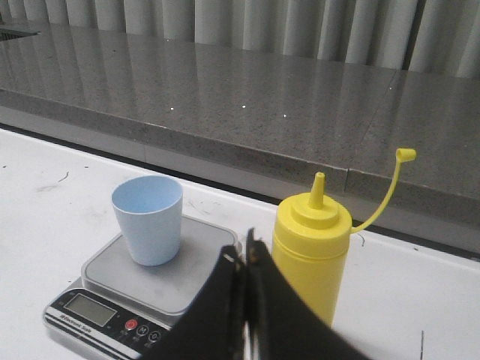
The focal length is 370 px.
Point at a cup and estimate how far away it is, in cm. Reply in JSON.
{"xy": [147, 202], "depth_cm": 43.0}
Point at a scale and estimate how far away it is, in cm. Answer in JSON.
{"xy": [118, 309], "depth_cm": 38.9}
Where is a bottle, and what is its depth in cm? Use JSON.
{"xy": [312, 230], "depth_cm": 29.4}
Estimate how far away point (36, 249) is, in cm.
49.5
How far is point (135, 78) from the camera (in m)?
0.85
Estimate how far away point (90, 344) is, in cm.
35.6
